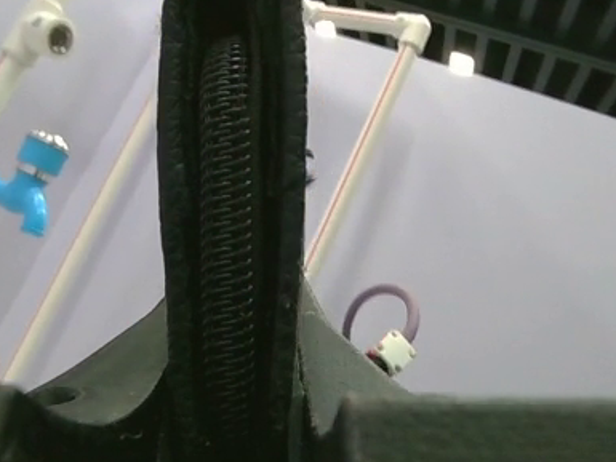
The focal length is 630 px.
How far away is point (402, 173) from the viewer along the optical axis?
37.33 inches

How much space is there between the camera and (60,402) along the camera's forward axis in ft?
0.233

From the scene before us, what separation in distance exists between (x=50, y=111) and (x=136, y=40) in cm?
21.0

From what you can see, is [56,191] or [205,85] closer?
[205,85]

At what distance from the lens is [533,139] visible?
921 mm

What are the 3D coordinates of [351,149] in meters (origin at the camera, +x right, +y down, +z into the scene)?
(0.065, -0.126, 0.968)

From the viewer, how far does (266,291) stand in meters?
0.086

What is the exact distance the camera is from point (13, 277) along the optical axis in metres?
0.997

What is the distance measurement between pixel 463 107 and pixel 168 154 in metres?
0.921

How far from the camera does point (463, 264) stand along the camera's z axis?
0.903 meters

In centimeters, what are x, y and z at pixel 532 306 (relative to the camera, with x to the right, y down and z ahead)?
(30.3, 10.1, 87.3)

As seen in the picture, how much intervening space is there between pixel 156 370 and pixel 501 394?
842mm

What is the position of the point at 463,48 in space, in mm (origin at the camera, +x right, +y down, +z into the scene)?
(745, -881, 3033)

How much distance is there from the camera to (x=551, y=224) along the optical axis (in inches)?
35.11

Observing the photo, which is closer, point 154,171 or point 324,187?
point 324,187

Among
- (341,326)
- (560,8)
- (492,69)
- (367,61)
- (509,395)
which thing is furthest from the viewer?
(492,69)

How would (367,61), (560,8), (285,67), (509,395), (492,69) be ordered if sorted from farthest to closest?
1. (492,69)
2. (560,8)
3. (367,61)
4. (509,395)
5. (285,67)

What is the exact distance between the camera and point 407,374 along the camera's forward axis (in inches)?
34.77

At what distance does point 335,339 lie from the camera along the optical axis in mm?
100

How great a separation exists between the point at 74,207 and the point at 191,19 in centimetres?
102.9

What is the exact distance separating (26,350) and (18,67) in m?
0.516

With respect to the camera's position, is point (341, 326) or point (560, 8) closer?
point (341, 326)

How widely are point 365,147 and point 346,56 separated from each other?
0.829 ft
